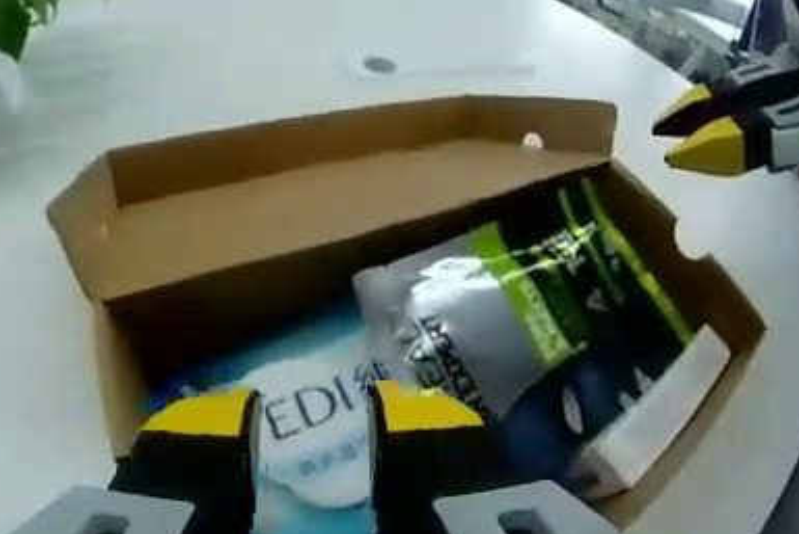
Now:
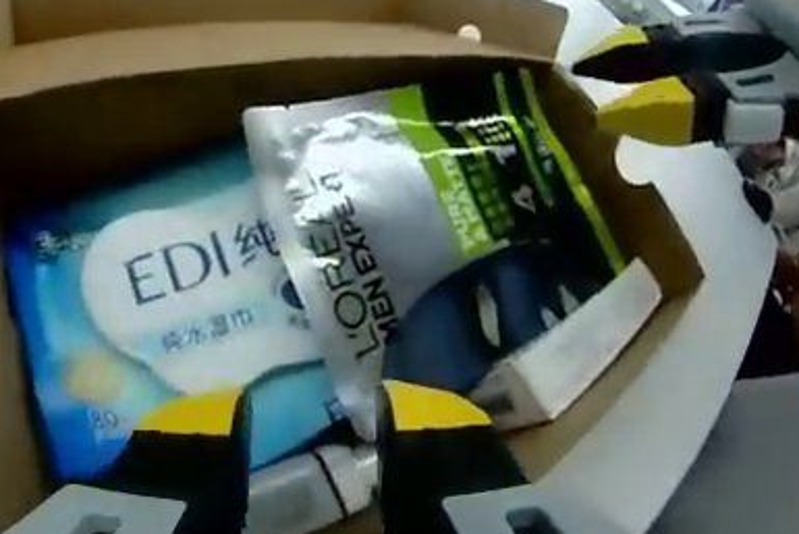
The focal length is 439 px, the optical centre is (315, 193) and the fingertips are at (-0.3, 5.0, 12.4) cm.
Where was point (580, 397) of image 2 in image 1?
[656, 462]
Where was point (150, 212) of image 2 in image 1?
[279, 363]
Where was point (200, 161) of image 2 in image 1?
[316, 315]
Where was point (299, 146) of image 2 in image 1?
[402, 298]
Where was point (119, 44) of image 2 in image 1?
[221, 202]
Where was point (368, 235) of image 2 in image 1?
[465, 364]
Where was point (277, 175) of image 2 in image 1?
[386, 326]
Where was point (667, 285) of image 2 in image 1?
[733, 343]
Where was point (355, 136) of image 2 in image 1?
[447, 279]
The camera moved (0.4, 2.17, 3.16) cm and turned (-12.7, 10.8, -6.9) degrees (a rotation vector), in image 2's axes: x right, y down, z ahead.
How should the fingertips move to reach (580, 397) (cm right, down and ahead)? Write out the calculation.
Same point in image 1: (656, 462)
Lens distortion: too large to triangulate
Depth ≈ 13.0 cm
Right of the camera ≈ 9.9 cm
Down from the camera ≈ 7.7 cm
From the fingertips = (right, down, depth) - fingertips = (9.9, 7.7, 13.0) - (-0.3, 5.0, 12.4) = (10.2, 2.7, 0.6) cm
Between the fingers? no
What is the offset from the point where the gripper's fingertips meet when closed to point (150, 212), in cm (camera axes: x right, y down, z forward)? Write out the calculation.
Same point in image 1: (279, 363)
Lens distortion: too large to triangulate
Depth ≈ 15.4 cm
Right of the camera ≈ -6.1 cm
Down from the camera ≈ 0.7 cm
From the fingertips = (right, down, depth) - fingertips = (-6.1, 0.7, 15.4) - (-0.3, 5.0, 12.4) = (-5.8, -4.3, 3.0) cm
Between the fingers? no
